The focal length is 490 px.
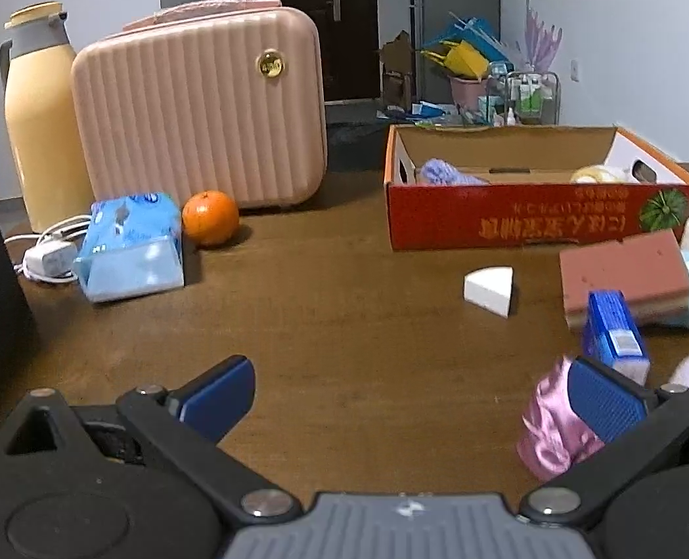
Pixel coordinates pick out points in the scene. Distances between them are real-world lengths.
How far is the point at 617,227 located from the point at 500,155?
0.236 meters

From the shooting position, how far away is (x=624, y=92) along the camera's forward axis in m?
1.340

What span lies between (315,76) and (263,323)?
281 mm

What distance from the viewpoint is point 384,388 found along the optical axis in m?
0.322

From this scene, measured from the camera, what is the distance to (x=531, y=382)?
30.9cm

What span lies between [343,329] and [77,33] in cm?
287.1

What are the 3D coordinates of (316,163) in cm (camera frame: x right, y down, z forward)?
(-3.4, -13.2, 55.3)

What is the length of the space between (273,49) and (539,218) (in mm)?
324

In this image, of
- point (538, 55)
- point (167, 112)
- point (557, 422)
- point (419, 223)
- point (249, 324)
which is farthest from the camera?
point (538, 55)

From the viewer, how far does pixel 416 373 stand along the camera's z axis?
0.331 m

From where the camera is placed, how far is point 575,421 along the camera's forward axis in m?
0.216

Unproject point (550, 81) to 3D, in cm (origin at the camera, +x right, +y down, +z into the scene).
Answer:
(87.1, -85.1, 186.1)

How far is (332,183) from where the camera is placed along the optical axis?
650 mm

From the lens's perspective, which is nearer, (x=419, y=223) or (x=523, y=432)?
(x=523, y=432)

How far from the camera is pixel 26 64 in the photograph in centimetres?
49.8

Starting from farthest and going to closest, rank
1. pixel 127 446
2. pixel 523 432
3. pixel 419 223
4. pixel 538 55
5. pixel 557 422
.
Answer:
pixel 538 55, pixel 419 223, pixel 523 432, pixel 557 422, pixel 127 446

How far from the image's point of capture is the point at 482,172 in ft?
2.114

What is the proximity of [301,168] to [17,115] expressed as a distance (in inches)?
15.62

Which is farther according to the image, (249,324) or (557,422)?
(249,324)

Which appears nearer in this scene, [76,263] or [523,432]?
[523,432]

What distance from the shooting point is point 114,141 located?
0.524 metres

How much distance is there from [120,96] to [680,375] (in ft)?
1.925

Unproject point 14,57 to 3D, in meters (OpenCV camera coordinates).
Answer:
(-0.458, -0.278, 0.500)
